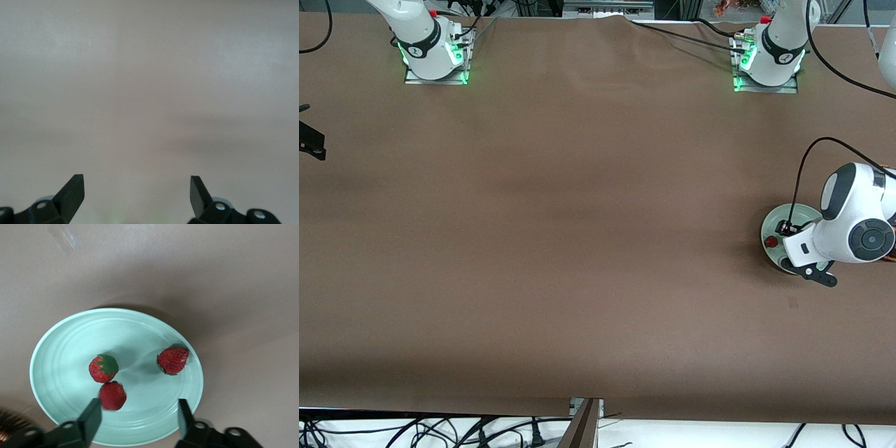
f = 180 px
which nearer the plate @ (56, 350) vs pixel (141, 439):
the plate @ (56, 350)
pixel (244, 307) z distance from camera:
200 mm
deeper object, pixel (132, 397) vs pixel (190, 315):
pixel (132, 397)
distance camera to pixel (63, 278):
185 mm
